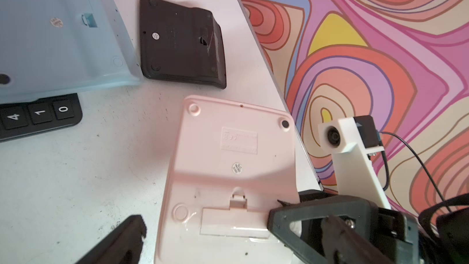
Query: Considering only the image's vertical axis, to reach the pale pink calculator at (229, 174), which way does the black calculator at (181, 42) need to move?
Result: Down
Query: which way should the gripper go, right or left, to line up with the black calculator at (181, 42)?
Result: Left
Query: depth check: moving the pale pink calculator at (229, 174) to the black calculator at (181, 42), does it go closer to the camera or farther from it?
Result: Farther
